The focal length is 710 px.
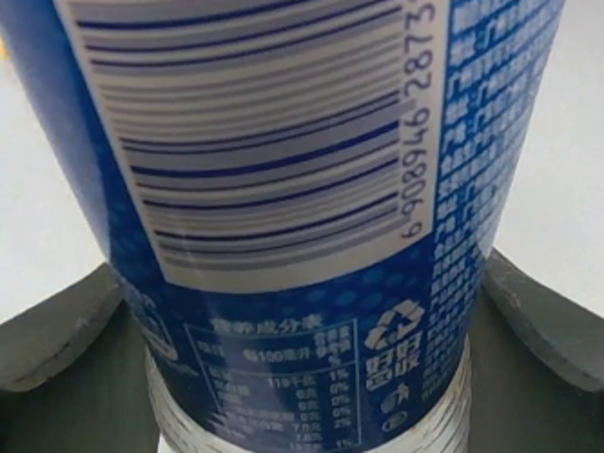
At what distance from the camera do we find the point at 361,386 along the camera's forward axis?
0.096 metres

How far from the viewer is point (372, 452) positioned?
4.29 inches

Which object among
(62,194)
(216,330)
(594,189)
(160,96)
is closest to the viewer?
(160,96)

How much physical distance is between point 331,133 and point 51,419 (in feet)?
0.143

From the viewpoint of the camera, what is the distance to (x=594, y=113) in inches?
12.48

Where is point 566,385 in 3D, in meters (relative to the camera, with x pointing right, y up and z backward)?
(0.027, -0.016, -0.074)

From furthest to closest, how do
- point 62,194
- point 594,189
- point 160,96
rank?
1. point 62,194
2. point 594,189
3. point 160,96

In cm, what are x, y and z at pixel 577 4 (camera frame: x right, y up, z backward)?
(12.9, 10.3, -31.8)

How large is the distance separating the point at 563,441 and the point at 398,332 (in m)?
0.023

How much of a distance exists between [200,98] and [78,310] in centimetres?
5.0

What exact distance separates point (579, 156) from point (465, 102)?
276mm

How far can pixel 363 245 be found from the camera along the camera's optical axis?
3.03 inches

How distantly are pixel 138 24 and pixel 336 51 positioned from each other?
0.64 inches

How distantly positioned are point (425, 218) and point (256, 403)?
3.4 cm

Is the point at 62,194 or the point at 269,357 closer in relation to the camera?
the point at 269,357

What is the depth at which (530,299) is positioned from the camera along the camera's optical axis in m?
0.102

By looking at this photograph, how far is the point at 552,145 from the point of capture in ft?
1.072

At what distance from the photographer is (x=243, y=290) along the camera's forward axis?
3.07 inches

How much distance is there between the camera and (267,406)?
0.095 meters

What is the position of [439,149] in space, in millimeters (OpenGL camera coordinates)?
(14, 8, -72)

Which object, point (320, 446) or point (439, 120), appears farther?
point (320, 446)

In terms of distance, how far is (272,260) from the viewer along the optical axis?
7.4cm

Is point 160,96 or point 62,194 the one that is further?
point 62,194
